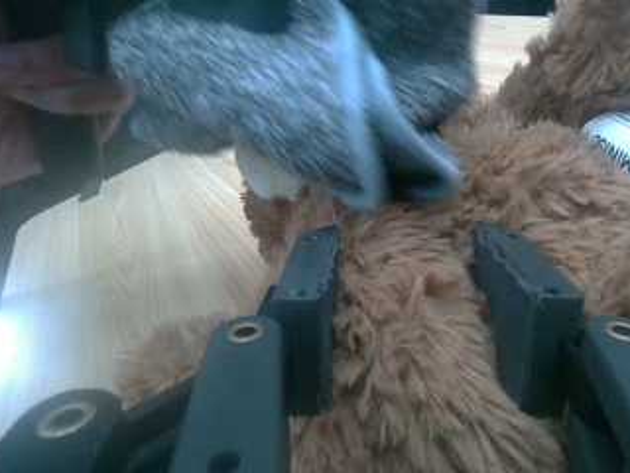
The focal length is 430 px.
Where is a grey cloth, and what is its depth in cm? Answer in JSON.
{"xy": [329, 93], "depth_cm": 12.0}
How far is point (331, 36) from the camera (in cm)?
12.2
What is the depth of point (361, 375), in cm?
8.2
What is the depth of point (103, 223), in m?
0.393
